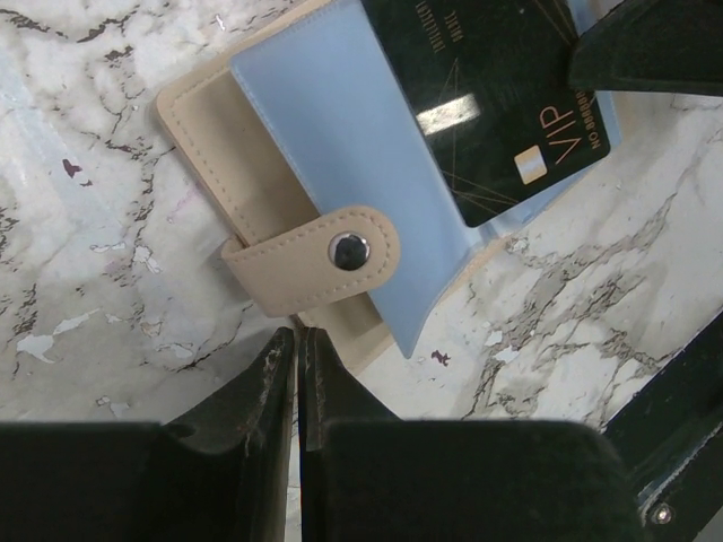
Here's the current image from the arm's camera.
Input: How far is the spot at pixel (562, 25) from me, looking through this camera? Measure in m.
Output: The spot at pixel (562, 25) sits about 0.152 m away.
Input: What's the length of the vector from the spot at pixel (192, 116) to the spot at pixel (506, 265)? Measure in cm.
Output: 12.7 cm
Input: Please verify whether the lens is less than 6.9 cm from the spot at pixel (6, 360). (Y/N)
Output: N
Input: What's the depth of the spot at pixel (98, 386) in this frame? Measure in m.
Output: Its depth is about 0.128 m.
